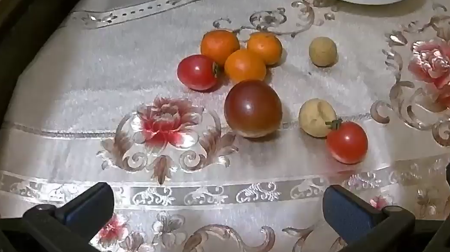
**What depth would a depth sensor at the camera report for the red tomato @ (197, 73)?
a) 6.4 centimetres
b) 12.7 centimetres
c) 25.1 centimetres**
c

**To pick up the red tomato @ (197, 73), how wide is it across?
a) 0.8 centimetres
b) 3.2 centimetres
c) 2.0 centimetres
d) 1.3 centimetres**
b

